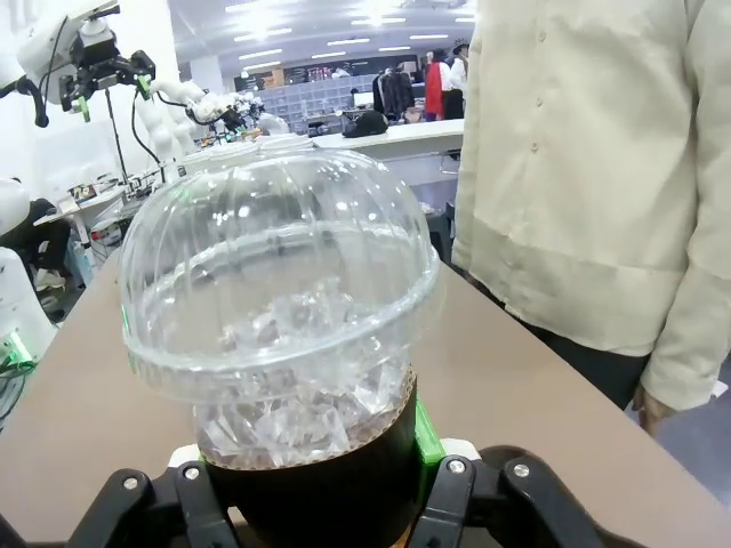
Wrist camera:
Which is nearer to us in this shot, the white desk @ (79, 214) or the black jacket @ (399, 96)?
the white desk
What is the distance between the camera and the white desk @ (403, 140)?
1.916 meters
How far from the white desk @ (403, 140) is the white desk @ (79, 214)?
1.932 meters
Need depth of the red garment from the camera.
5.501 meters
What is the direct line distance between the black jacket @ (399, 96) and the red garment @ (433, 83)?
1.007 meters
